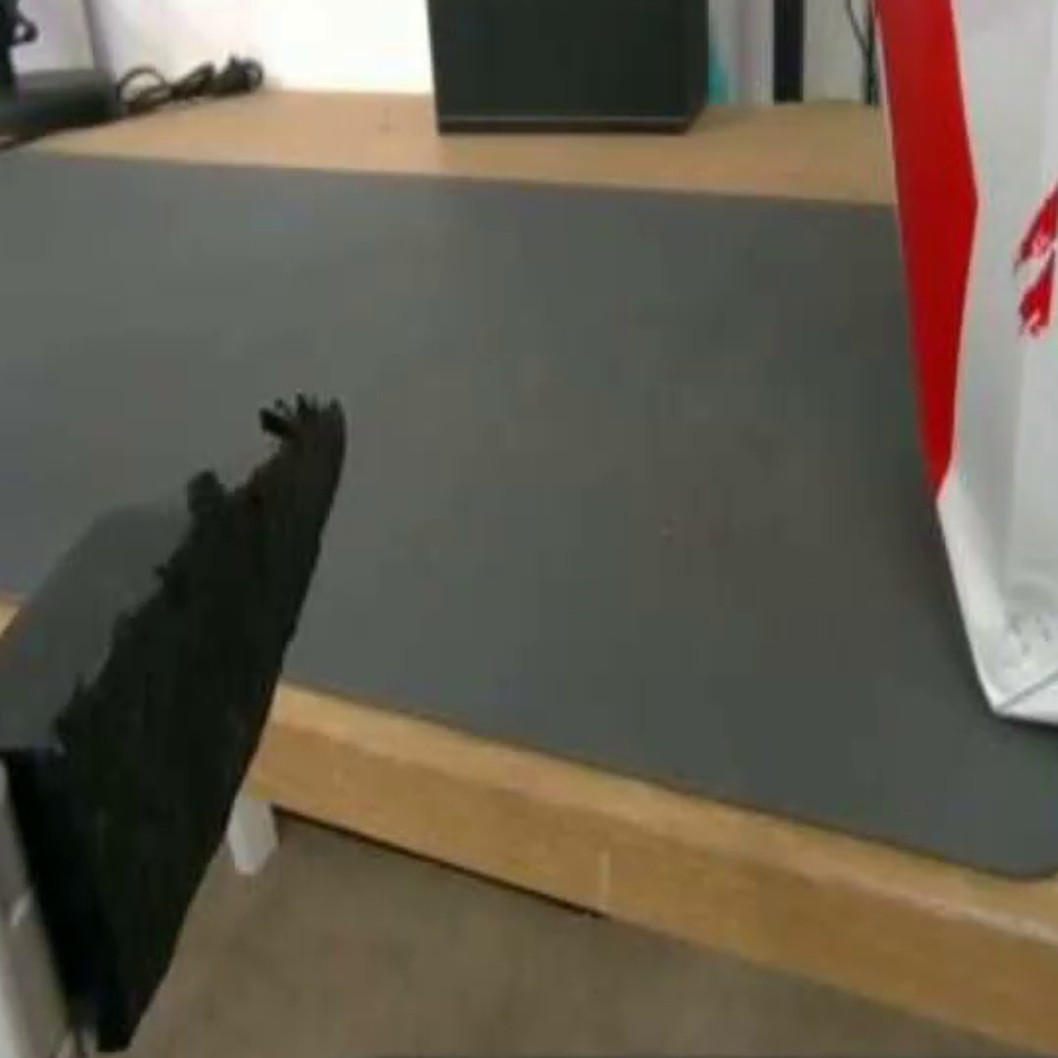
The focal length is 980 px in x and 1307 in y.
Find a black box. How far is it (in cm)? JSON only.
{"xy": [559, 38], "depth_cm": 73.4}
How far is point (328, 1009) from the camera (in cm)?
116.9
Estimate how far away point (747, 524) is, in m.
0.329
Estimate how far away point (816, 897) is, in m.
0.231
